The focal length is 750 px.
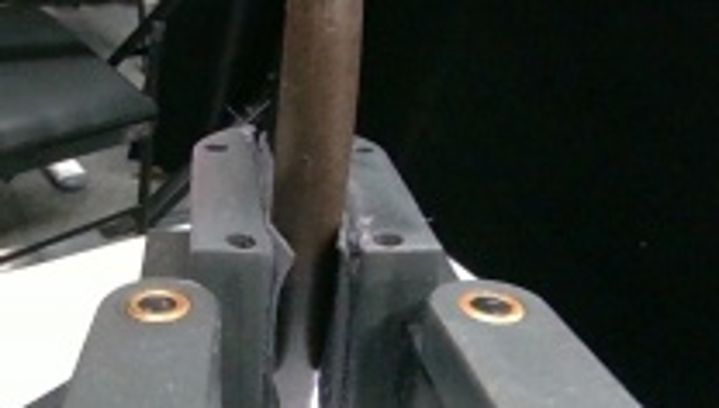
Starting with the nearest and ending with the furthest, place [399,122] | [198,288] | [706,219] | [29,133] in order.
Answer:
[198,288], [29,133], [706,219], [399,122]

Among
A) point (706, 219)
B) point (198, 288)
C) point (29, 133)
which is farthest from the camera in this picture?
point (706, 219)

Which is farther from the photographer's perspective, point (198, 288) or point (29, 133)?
point (29, 133)

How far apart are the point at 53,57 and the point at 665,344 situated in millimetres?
1033

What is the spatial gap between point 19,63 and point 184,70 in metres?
0.39

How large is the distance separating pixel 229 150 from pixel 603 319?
3.966ft

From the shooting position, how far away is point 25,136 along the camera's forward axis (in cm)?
97.0

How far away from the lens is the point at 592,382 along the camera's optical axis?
0.225 ft

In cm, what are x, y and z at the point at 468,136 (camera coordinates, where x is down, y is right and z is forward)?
(-11.7, 18.0, 134.4)

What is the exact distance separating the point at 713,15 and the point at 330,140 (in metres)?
1.13

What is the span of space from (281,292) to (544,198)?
1218mm

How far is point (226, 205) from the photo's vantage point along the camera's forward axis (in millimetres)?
92

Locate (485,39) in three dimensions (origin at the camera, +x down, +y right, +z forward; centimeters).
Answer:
(-27.2, 20.1, 128.9)

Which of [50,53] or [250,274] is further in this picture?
[50,53]

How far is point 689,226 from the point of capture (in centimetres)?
114.6

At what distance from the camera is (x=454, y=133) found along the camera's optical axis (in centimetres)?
135.8

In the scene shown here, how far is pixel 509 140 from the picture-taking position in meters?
1.30

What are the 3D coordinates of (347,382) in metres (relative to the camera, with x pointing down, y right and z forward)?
(0.021, -0.002, 0.090)

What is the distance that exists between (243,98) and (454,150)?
17.70 inches

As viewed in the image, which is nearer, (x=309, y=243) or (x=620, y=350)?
(x=309, y=243)

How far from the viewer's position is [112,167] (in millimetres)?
1686

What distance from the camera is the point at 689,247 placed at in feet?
3.77

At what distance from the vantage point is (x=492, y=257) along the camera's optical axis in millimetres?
1351
